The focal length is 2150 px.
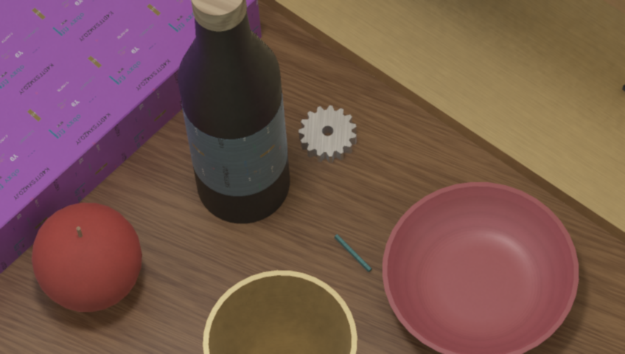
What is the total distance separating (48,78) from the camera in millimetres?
1357

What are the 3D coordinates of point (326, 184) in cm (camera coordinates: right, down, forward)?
(0.9, 0.5, 137.4)

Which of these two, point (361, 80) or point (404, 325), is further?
point (361, 80)

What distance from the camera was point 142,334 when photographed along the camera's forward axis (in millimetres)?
1332

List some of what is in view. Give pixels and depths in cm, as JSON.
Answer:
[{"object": "gear", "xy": [331, 142], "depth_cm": 137.6}]

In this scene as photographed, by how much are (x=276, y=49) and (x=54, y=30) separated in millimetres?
148

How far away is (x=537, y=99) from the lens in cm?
138.1

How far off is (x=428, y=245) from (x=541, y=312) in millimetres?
83

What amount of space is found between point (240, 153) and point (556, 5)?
26.2 cm

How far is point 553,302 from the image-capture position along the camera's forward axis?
131.8cm

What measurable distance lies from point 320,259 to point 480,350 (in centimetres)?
12.0

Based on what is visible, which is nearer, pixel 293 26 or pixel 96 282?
pixel 96 282

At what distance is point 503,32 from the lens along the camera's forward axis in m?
1.404

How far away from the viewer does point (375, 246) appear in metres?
1.353

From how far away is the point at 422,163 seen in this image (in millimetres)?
1379

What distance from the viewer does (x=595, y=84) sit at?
138.4 centimetres

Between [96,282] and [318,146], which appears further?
[318,146]

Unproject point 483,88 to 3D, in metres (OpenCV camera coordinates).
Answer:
(0.110, -0.057, 1.386)
